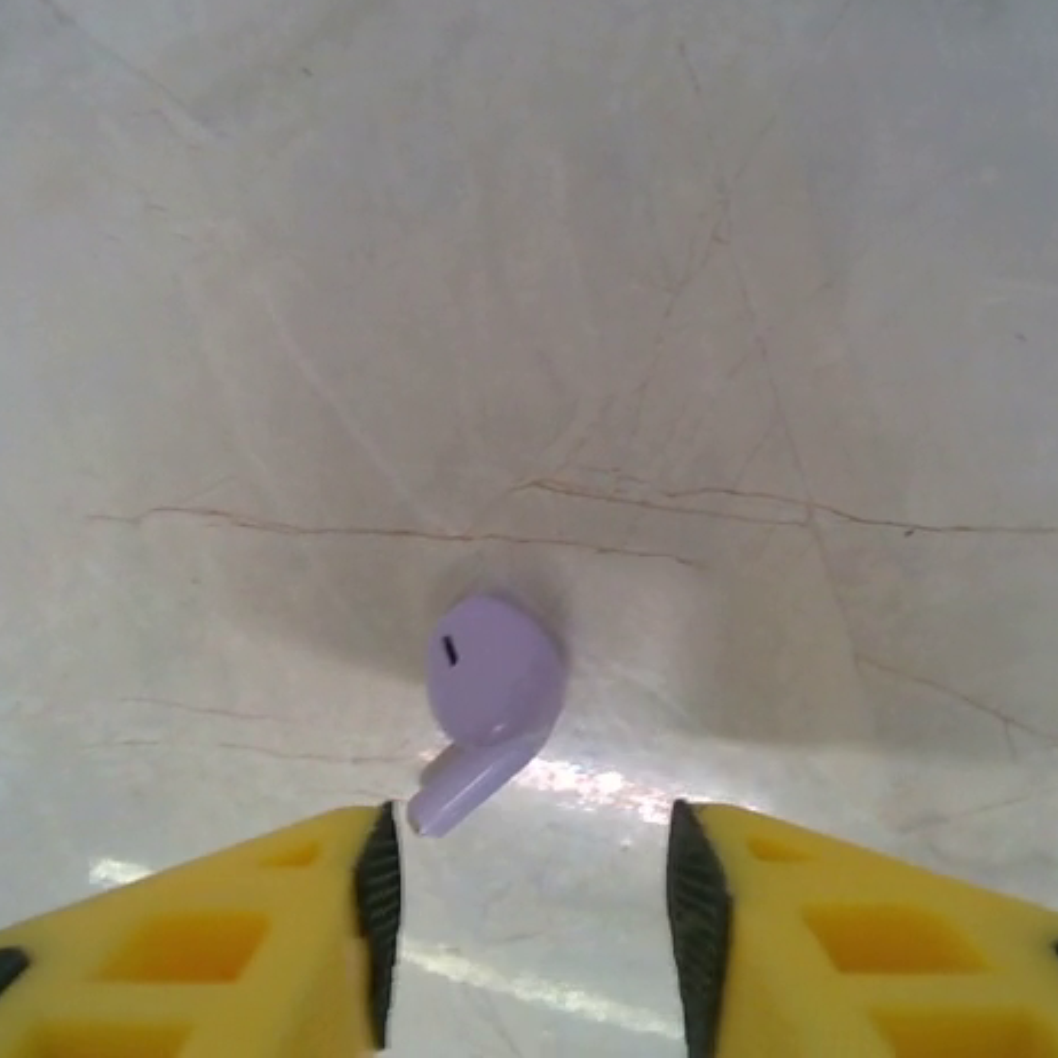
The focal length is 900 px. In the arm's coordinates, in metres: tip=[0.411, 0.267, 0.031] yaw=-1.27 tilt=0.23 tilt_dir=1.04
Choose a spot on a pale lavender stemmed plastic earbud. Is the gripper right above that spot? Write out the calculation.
Pale lavender stemmed plastic earbud: pixel (495, 669)
Spot straight below the gripper: (553, 761)
Offset right in the image ≈ -0.005 m
Offset up in the image ≈ 0.013 m
Image right, in the arm's axes = (cos(yaw), sin(yaw)) = (cos(-1.27), sin(-1.27)) = (0.296, -0.955)
Image up, in the arm's axes = (-sin(yaw), cos(yaw)) = (0.955, 0.296)
Move = offset right × image right + offset up × image up = -0.005 × (0.296, -0.955) + 0.013 × (0.955, 0.296) = (0.011, 0.009) m
New position = tip + move = (0.411, 0.267) + (0.011, 0.009) = (0.422, 0.276) m
Length of the move = √(0.011² + 0.009²) = 0.014 m
Lined up (within 0.02 m)? 0.014 < 0.02, so yes
